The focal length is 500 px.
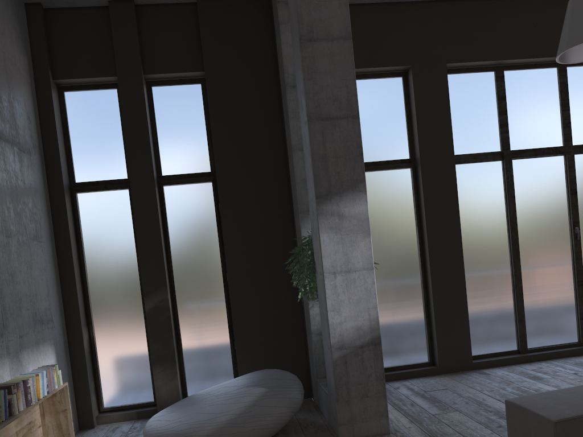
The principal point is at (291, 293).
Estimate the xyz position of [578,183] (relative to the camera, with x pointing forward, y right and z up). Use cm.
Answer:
(738, 424, 163)

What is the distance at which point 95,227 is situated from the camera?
637 centimetres

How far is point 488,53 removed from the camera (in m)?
6.92

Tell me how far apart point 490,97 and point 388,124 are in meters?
1.57

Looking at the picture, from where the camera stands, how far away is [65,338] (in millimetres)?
6002

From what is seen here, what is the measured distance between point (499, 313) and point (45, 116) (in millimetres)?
6572

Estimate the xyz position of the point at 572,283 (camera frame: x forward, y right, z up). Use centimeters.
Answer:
(742, 418, 16)

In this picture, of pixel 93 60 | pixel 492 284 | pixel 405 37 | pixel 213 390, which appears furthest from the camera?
pixel 492 284

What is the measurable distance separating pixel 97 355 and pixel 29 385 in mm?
2351

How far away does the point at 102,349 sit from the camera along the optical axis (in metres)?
6.43

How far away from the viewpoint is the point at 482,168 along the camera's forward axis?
7.18m

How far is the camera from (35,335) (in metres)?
5.11

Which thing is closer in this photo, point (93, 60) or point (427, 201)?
point (93, 60)

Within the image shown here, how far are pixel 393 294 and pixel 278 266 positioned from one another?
5.93 ft

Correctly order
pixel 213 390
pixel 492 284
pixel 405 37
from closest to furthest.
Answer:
pixel 213 390, pixel 405 37, pixel 492 284

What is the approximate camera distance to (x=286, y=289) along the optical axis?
638 centimetres

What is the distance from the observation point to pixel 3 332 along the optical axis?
4.41m

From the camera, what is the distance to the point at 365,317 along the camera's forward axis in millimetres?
4783

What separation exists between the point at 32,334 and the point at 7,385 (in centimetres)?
123

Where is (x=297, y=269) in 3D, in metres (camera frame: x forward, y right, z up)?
(5.35, 0.06, 0.25)

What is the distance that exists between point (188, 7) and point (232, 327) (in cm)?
406

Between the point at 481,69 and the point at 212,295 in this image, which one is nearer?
the point at 212,295

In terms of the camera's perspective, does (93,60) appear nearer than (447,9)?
Yes
